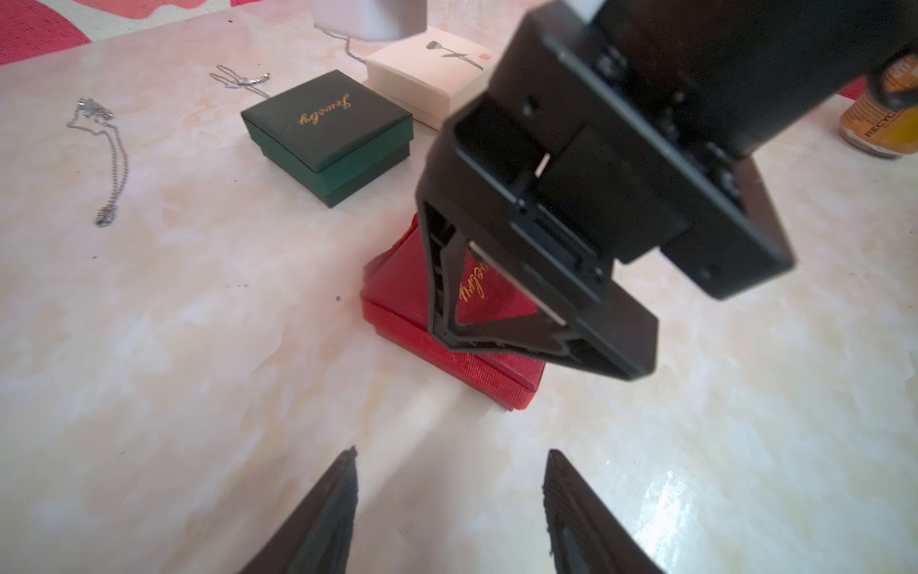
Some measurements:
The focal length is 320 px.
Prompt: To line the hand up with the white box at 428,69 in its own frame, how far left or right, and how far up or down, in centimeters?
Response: Left by 2.1 centimeters; up by 11.3 centimeters

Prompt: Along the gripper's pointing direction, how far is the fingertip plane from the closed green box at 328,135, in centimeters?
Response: 16.5 centimeters

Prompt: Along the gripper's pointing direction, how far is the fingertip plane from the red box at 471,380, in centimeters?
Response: 4.6 centimeters

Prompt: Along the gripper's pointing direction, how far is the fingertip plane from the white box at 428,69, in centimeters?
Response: 24.9 centimeters

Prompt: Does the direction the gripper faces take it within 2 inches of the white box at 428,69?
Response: No

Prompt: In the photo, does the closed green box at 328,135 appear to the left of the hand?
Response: Yes

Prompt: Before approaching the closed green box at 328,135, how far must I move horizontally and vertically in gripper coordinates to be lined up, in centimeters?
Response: Left by 8.1 centimeters; up by 7.2 centimeters

